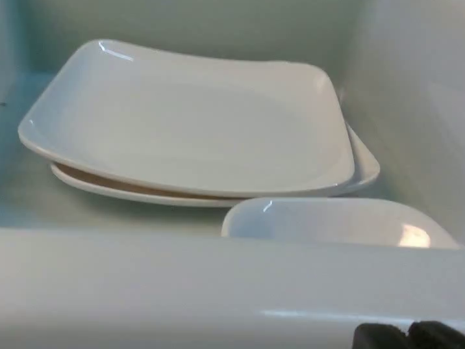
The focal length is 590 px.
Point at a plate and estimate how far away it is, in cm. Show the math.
Location: (191, 123)
Edge pixels: (30, 109), (369, 150)
Size in pixels = √((369 − 30)² + (150 − 109)²) = 341 px
True size ≈ 25.1 cm
Depth = focal length × true size / size in pixels = 590 × 25.1 / 341 = 43.4 cm
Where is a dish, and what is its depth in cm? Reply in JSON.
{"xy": [333, 222], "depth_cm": 32.6}
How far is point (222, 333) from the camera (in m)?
0.130
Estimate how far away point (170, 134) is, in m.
0.446
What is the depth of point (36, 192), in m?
0.406
